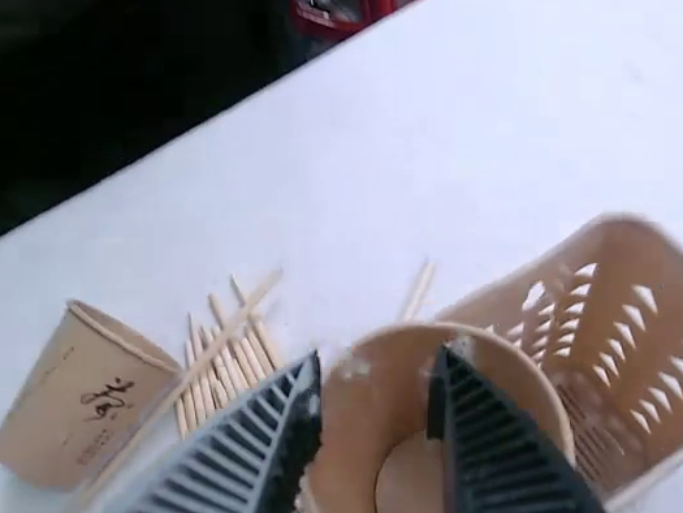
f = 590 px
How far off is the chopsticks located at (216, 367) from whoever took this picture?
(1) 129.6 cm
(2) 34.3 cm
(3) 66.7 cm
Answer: 2
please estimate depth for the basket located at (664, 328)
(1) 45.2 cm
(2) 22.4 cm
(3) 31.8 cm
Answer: 2
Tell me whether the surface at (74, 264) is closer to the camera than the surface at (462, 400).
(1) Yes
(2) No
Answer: 2
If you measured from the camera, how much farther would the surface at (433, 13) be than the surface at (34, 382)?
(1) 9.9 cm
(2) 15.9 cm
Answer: 1
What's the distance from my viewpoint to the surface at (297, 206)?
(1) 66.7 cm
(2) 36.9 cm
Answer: 2
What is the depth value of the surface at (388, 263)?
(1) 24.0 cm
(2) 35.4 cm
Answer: 2
